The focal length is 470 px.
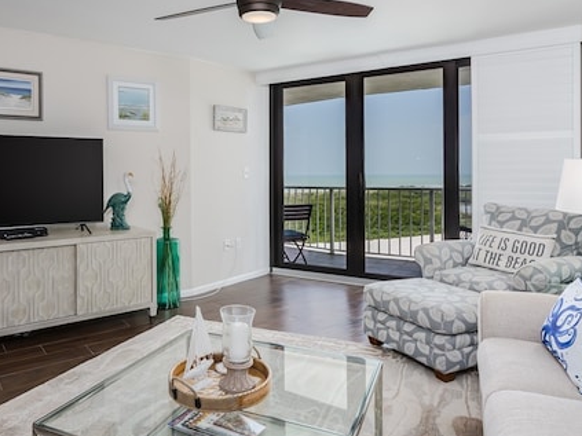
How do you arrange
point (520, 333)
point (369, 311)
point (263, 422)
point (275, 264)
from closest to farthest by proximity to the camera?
point (263, 422) → point (520, 333) → point (369, 311) → point (275, 264)

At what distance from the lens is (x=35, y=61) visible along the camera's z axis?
3.58 m

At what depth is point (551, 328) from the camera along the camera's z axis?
1.91 m

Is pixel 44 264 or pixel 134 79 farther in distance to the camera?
pixel 134 79

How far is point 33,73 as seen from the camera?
357cm

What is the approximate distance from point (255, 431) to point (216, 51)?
11.8 ft

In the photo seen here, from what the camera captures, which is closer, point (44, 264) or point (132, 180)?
point (44, 264)

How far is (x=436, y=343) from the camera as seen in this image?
105 inches

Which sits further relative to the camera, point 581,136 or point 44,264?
point 581,136

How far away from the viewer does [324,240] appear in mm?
6239

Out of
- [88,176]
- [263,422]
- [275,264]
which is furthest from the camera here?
[275,264]

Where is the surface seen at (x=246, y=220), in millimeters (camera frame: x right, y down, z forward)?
(-503, 32, 5254)

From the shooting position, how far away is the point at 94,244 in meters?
3.44

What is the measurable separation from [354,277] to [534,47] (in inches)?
104

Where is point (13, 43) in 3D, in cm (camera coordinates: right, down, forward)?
(-213, -134, 347)

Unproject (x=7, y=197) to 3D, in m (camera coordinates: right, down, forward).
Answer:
(-2.04, -0.15, 3.23)

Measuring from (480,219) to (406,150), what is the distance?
1.06 meters

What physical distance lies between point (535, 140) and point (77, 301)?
384cm

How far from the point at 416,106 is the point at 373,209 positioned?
1213mm

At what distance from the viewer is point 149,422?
1.56 m

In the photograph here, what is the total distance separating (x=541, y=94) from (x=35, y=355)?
4270mm

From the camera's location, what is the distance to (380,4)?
3.23m

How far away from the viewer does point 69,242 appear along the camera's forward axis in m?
3.30
